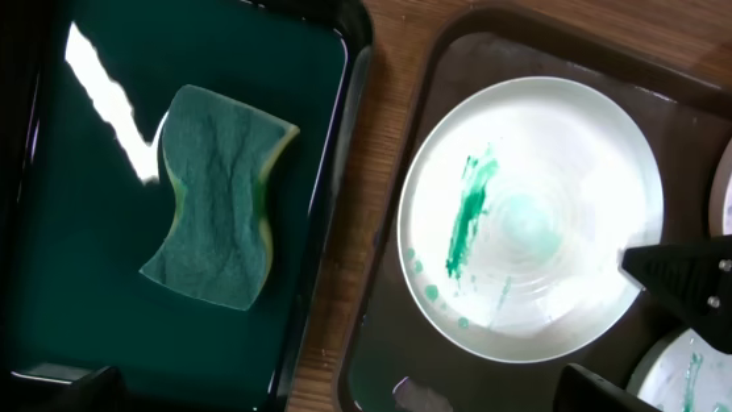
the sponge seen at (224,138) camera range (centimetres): 23.4
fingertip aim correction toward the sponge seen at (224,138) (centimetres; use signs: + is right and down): [-6.5, -1.8]
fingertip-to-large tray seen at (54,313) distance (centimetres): 24.3
